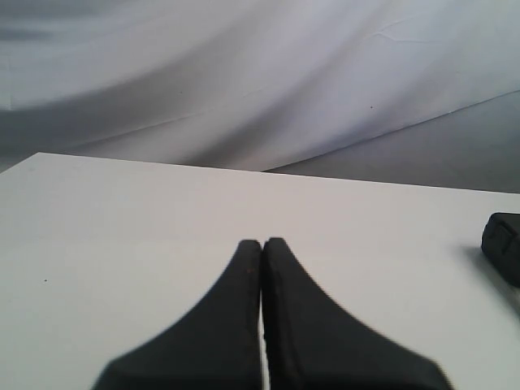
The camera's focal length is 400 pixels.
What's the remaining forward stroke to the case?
About 12.1 inches along the axis.

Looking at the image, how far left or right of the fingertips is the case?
Looks like 11.1 inches right.

